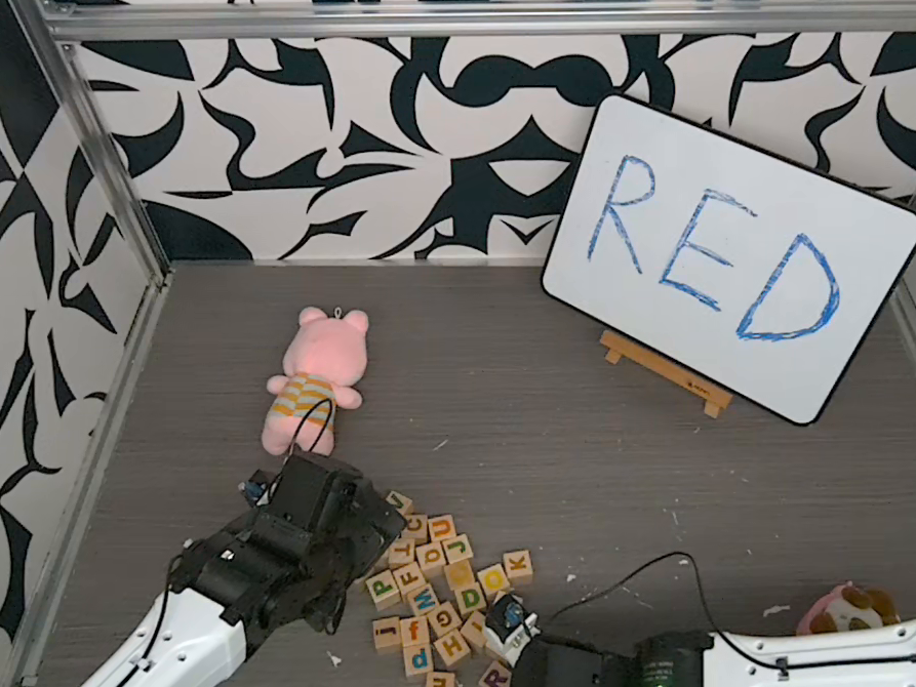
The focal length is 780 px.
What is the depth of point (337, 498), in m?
0.640
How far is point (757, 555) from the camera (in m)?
0.929
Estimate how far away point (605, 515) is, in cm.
96.6
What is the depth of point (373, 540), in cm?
72.9
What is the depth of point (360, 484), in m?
0.651
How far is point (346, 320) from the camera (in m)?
1.065
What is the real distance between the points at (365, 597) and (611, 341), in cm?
46.6
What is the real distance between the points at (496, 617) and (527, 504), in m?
0.267
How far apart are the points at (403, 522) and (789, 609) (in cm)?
46.5
